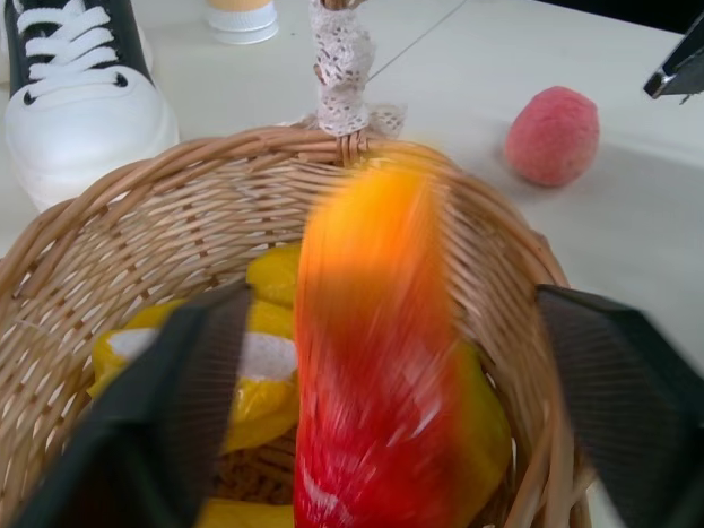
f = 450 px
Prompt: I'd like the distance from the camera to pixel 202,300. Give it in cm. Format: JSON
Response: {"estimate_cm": 8.7}

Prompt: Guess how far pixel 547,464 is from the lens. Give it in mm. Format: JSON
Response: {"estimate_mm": 97}

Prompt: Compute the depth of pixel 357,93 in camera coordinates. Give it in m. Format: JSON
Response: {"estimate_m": 0.167}

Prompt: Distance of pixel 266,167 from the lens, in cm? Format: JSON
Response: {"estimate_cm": 19.5}

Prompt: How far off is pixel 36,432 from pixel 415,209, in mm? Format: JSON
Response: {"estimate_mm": 151}

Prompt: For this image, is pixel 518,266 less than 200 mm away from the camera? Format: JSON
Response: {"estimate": true}

